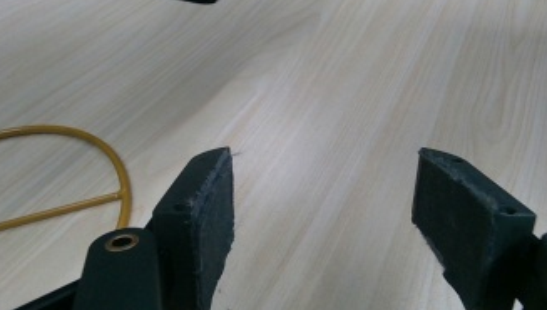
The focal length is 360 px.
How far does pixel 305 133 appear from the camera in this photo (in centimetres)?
23.9

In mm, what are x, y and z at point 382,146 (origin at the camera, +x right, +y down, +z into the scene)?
(69, -5, 226)

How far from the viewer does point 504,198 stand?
73 millimetres

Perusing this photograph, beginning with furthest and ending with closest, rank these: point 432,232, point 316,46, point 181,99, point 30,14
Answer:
point 30,14, point 316,46, point 181,99, point 432,232

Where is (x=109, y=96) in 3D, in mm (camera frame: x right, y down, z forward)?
(-122, -44, 277)

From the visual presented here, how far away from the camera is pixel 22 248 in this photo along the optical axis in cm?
19.6

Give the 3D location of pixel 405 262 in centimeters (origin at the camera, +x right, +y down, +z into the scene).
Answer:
(6.5, 5.3, 17.5)

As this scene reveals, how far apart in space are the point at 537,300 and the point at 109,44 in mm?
347

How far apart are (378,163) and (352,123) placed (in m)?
0.04

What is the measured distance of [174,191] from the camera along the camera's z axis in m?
0.08

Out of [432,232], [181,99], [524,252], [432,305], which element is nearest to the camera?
[524,252]

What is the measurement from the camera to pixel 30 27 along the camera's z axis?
1.164 ft

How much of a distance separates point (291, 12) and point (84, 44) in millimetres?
189

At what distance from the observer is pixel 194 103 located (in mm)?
266

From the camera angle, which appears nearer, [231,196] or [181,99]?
[231,196]

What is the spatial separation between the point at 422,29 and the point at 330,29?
8.2 centimetres

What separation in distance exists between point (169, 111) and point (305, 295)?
0.525 ft

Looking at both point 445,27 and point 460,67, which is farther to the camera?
point 445,27

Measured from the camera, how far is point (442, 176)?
0.09 metres

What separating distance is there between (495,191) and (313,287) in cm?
11.3

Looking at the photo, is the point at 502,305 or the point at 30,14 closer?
the point at 502,305

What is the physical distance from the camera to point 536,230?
0.18m

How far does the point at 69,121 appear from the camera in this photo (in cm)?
26.0
